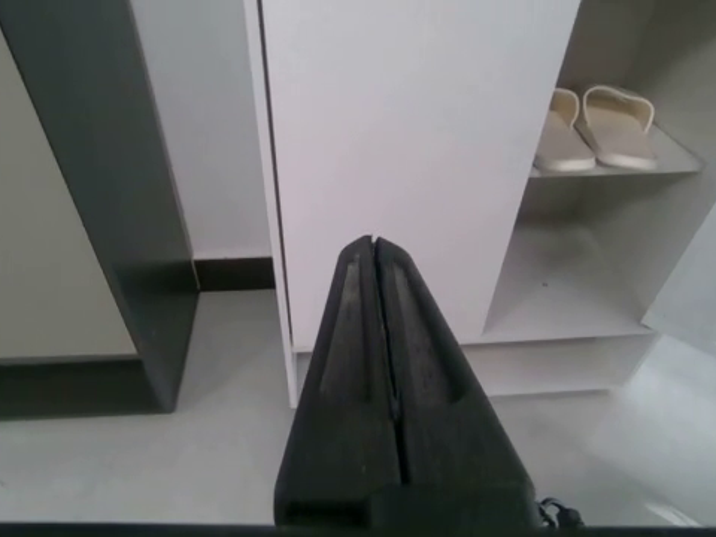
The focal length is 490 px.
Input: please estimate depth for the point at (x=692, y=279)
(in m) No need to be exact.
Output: 0.58 metres.
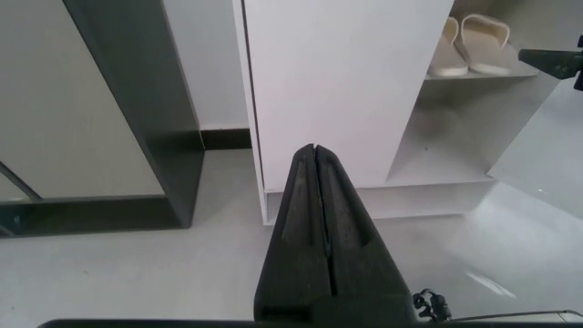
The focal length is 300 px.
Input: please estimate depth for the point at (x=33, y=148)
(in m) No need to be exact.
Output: 0.47 metres.
